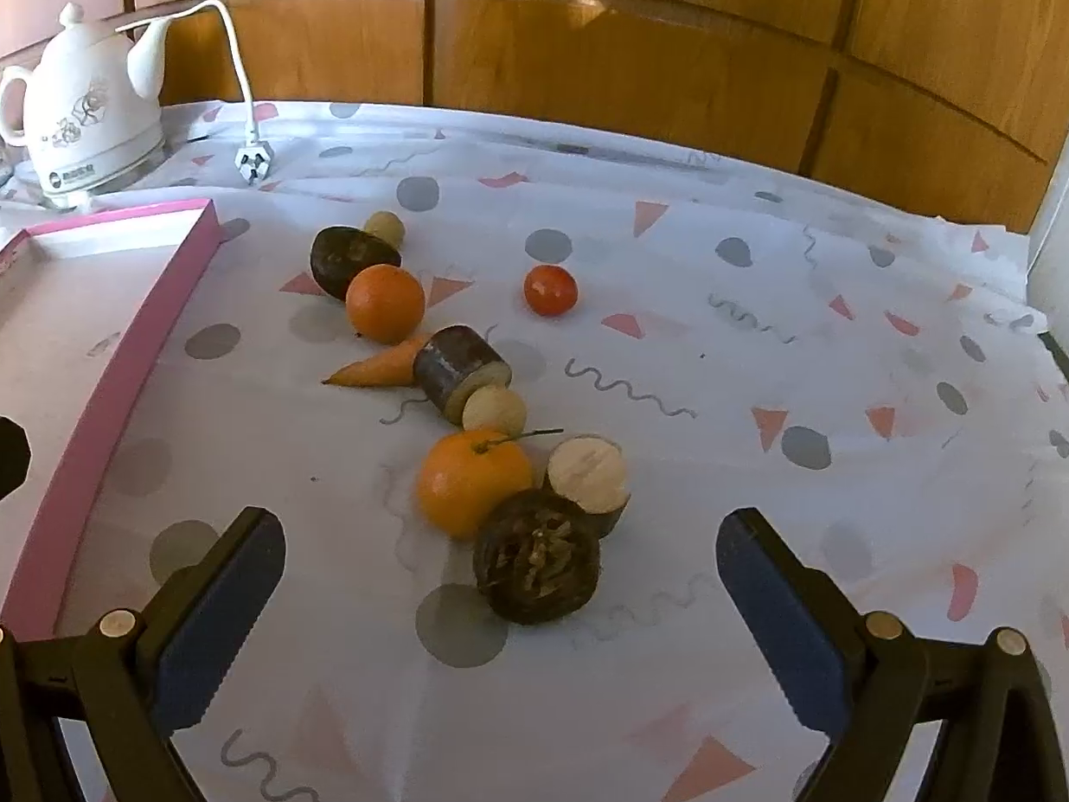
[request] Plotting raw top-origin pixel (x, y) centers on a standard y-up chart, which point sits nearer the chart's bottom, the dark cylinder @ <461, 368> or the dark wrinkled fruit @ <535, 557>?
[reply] the dark cylinder
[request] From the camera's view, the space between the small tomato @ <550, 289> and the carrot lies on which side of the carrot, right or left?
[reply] right
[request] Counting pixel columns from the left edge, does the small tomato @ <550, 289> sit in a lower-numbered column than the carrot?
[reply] no
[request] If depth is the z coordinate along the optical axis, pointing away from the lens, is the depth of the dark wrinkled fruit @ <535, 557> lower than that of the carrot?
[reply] yes
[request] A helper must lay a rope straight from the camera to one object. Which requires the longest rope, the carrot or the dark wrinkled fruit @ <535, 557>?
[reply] the carrot
